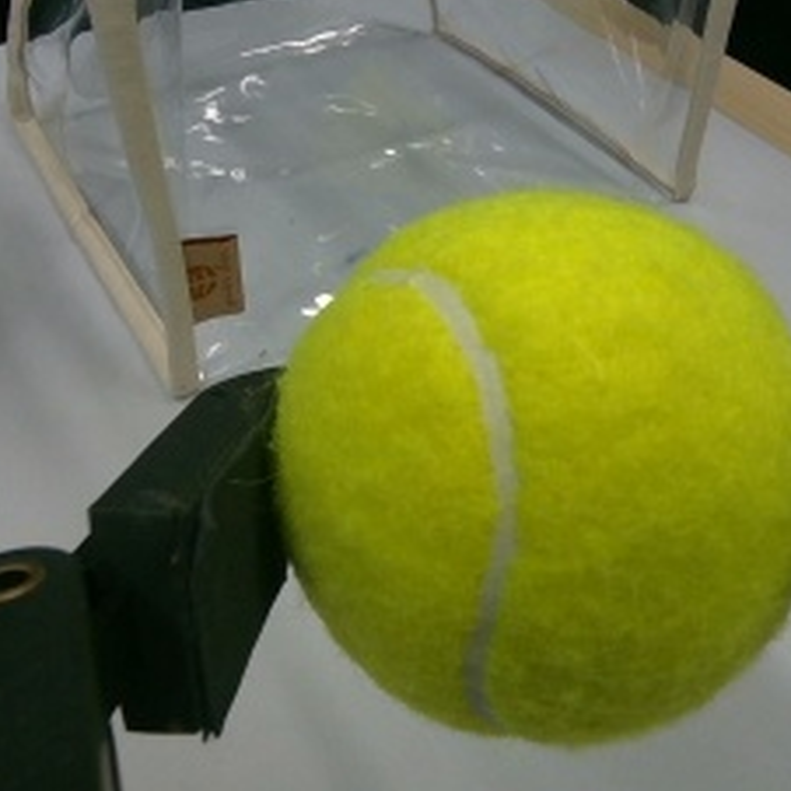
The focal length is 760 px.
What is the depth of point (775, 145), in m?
0.440
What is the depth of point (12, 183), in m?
0.334
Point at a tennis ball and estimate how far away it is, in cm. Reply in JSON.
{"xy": [551, 425], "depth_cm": 5.6}
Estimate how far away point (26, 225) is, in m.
0.316
